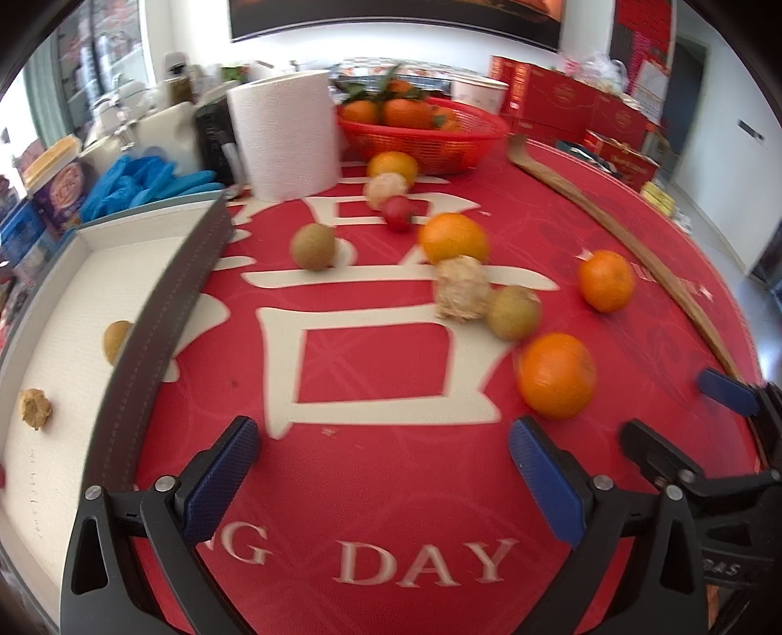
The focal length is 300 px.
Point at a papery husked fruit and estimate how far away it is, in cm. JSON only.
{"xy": [463, 288], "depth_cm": 12.9}
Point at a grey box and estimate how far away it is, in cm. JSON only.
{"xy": [162, 313], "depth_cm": 11.9}
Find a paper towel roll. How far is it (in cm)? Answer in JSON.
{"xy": [286, 134], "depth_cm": 16.9}
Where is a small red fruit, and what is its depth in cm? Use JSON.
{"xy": [396, 214], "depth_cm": 17.3}
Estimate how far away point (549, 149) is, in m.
0.329
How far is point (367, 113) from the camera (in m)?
0.209
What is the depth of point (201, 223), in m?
0.142
